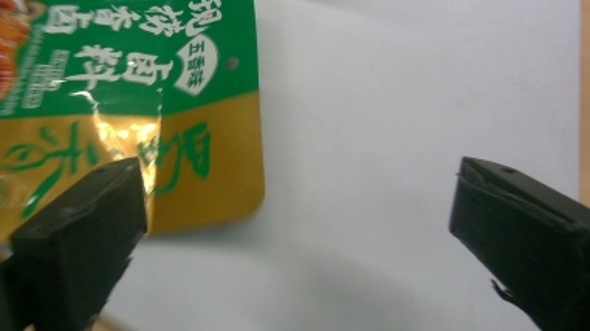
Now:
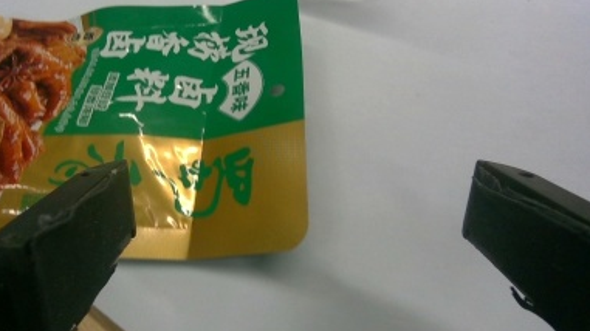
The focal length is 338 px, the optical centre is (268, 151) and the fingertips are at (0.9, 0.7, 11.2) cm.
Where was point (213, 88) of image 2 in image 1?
[168, 64]
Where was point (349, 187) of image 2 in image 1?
[305, 156]
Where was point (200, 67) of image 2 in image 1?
[153, 42]
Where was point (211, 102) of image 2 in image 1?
[166, 78]
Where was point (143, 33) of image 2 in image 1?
[90, 7]
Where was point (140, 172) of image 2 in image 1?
[96, 152]
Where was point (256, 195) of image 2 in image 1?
[214, 167]
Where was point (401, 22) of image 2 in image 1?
out of view
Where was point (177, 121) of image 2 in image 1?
[132, 99]
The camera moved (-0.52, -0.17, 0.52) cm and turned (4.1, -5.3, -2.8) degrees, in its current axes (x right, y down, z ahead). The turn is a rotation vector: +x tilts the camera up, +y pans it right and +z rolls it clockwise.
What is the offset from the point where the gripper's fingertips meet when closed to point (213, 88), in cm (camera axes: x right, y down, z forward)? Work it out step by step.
In image 1: (168, 64)
Lens distortion: small
Without the rotation = (168, 64) rotated by (-4.1, 5.3, 2.8) degrees = (206, 87)
Disparity in x = 206 - 213 = -7 px, too small to triangulate
Depth by eye ~ 18.8 cm
Right of the camera = (x - centre x) * depth / focal length = (213 - 268) * 18.8 / 338 = -3.1 cm
Down from the camera = (y - centre y) * depth / focal length = (88 - 151) * 18.8 / 338 = -3.5 cm
Offset = (right, down, depth) - fingertips = (-3.1, -3.5, 18.8) - (0.9, 0.7, 11.2) = (-4.0, -4.2, 7.6) cm
Between the fingers? no
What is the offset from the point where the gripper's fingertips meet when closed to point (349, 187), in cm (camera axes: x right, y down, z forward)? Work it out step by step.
In image 1: (305, 156)
Lens distortion: small
Without the rotation = (305, 156) rotated by (-4.1, 5.3, 2.8) degrees = (336, 183)
Disparity in x = 336 - 349 = -13 px
Pixels from centre = 336 - 268 = 68 px
Depth = (focal length * move right - pixels from centre * move ahead) / disparity = (338 * (-0.52) - 68 * 0.52) / (-13) = (-175.76 - 35.36) / (-13) = -211.12 / (-13) = 16.2 cm
Right of the camera = (x - centre x) * depth / focal length = (349 - 268) * 16.2 / 338 = 3.9 cm
Down from the camera = (y - centre y) * depth / focal length = (187 - 151) * 16.2 / 338 = 1.7 cm
Offset = (right, down, depth) - fingertips = (3.9, 1.7, 16.2) - (0.9, 0.7, 11.2) = (3.0, 1.0, 5.0) cm
Between the fingers? no
